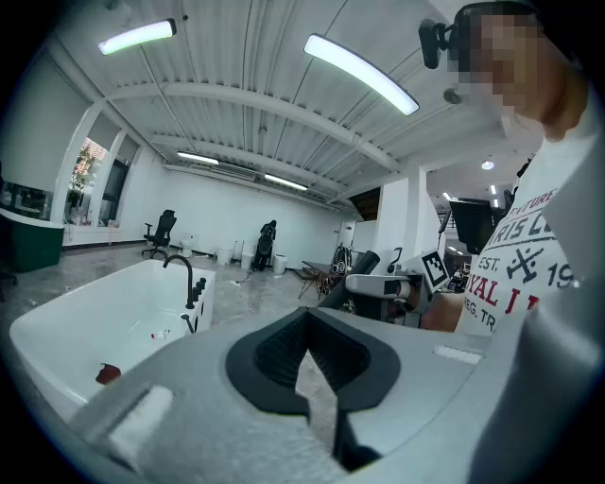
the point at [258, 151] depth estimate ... 294 cm
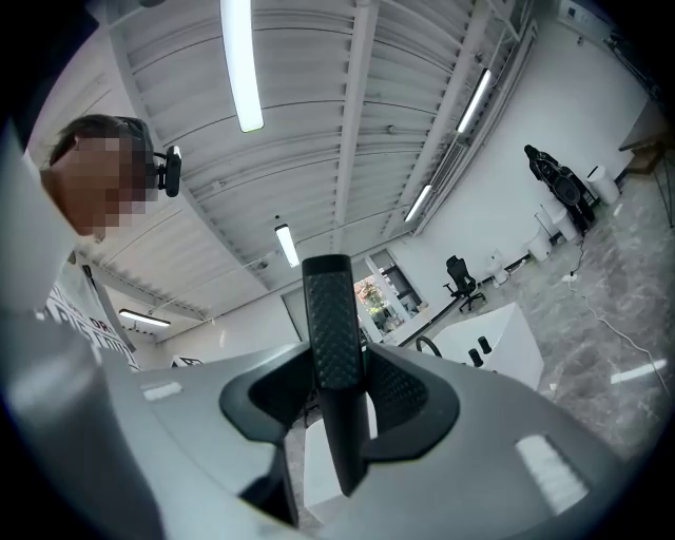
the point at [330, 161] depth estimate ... 188 cm
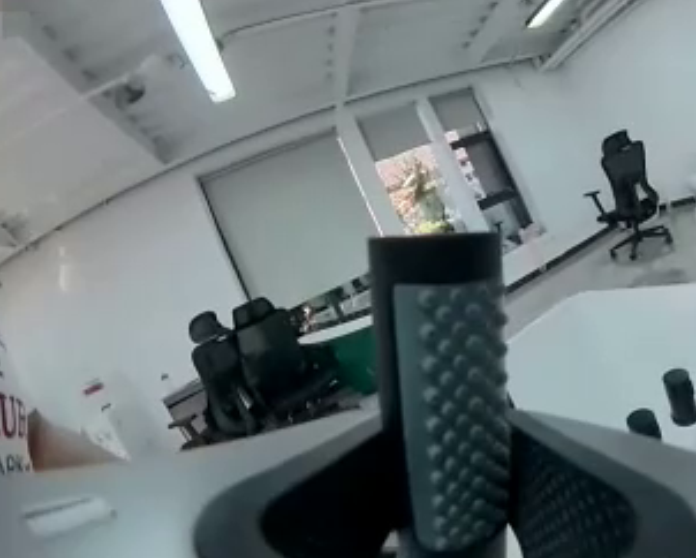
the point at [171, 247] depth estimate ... 358 cm
